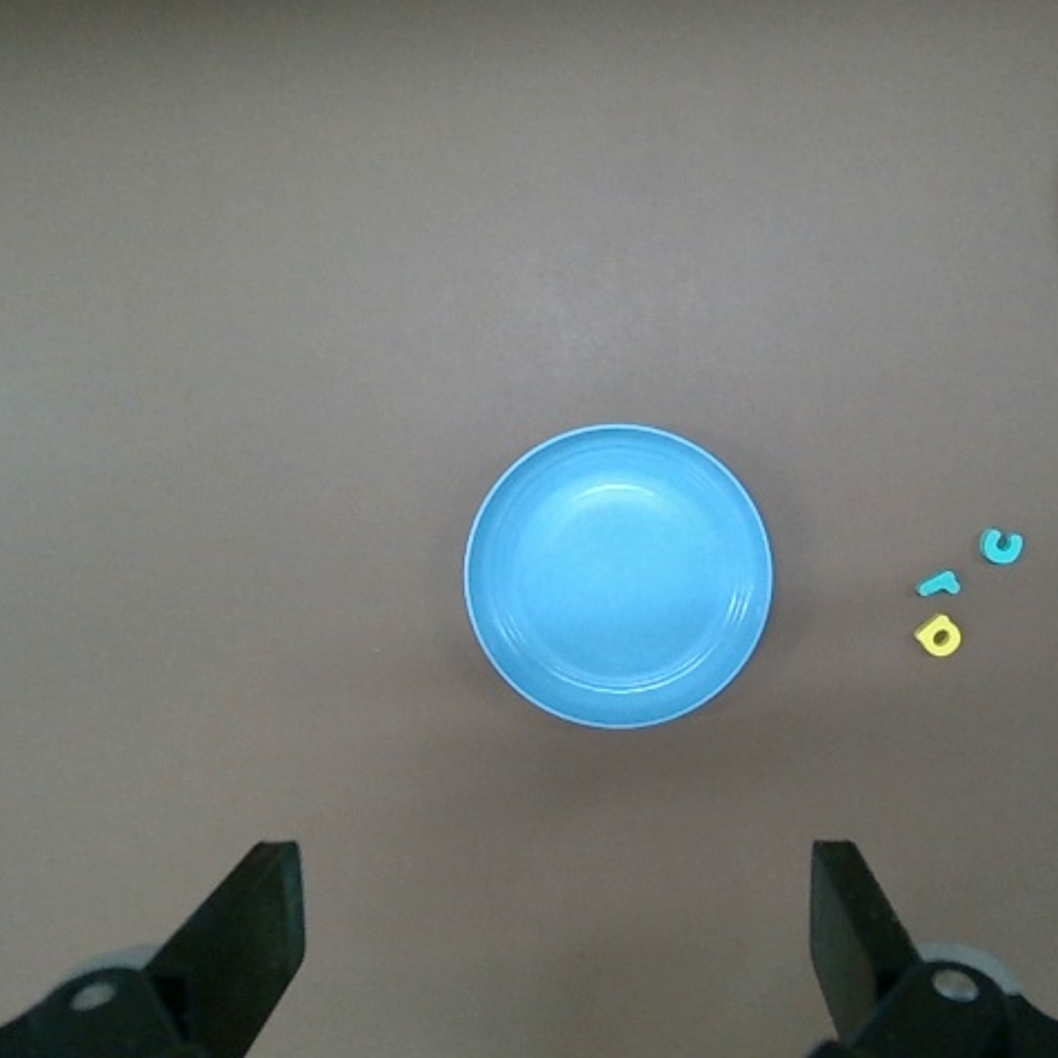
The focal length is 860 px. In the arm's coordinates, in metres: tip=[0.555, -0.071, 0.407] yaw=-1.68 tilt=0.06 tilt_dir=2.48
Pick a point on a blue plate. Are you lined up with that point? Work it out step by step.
Blue plate: pixel (619, 579)
Going straight down, the gripper lands at: (617, 543)
Error right in the picture: about 0.001 m
Error up in the picture: about -0.024 m
Picture right, in the arm's axes = (cos(yaw), sin(yaw)) = (cos(-1.68), sin(-1.68)) = (-0.109, -0.994)
Picture up, in the arm's axes = (-sin(yaw), cos(yaw)) = (0.994, -0.109)
Move = error right * picture right + error up * picture up = 0.001 * (-0.109, -0.994) + (-0.024) * (0.994, -0.109) = (-0.024, 0.002) m
New position = tip + move = (0.555, -0.071) + (-0.024, 0.002) = (0.531, -0.069) m
Length of the move = sqrt((-0.024)^2 + 0.002^2) = 0.024 m
Lined up (within 0.02 m)? 0.024 >= 0.02, so no
